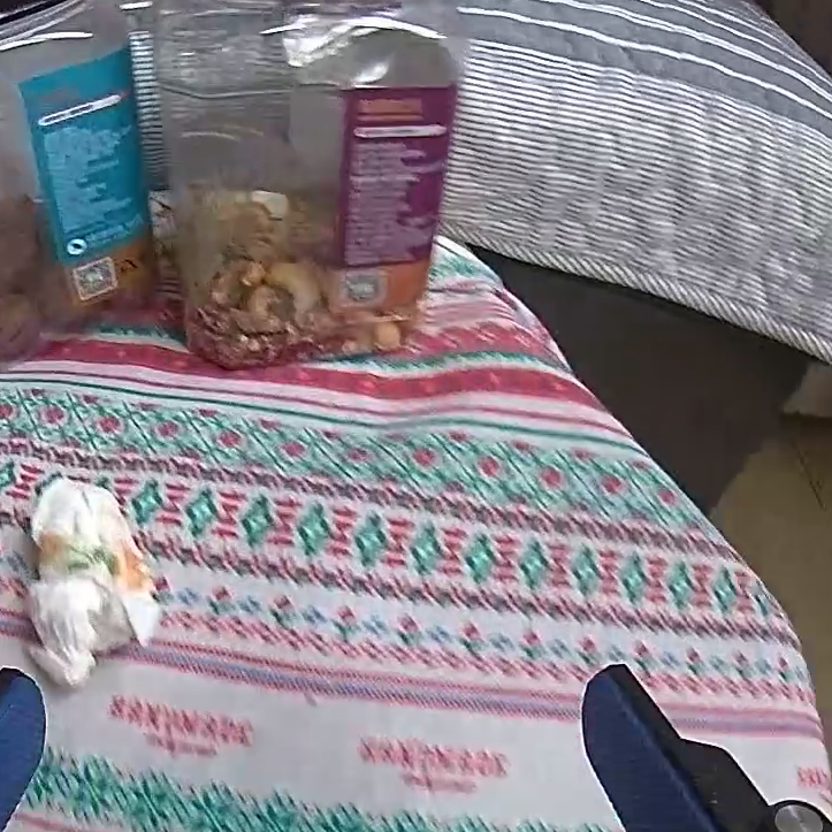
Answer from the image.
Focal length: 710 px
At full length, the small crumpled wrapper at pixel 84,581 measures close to 0.052 m.
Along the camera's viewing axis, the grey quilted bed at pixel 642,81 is 0.257 m out.
